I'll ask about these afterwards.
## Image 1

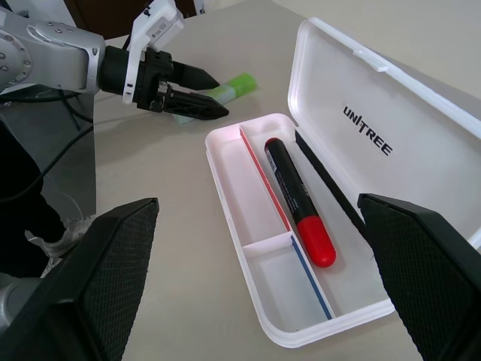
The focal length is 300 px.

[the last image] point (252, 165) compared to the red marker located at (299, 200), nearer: the red marker located at (299, 200)
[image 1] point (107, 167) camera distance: 303 mm
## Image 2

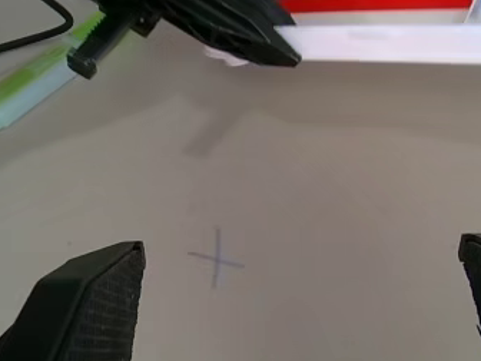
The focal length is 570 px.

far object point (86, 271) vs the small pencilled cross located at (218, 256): the small pencilled cross located at (218, 256)
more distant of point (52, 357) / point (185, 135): point (185, 135)
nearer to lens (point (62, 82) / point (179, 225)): point (179, 225)
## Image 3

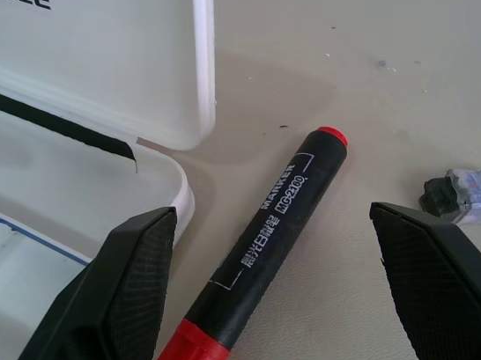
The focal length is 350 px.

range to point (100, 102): 158 mm
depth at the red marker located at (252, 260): 128 mm
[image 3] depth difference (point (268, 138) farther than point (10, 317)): 39 mm
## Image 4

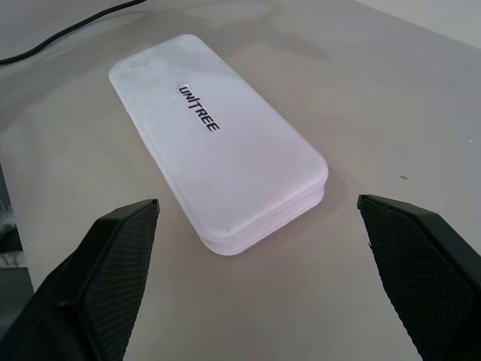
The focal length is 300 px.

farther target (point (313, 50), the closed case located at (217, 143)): point (313, 50)
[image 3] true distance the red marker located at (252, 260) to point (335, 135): 72 mm
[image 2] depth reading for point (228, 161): 283 mm
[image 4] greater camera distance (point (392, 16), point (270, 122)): point (392, 16)
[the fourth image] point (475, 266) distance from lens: 59 mm
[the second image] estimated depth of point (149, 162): 289 mm
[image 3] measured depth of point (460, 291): 62 mm
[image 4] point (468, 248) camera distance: 63 mm
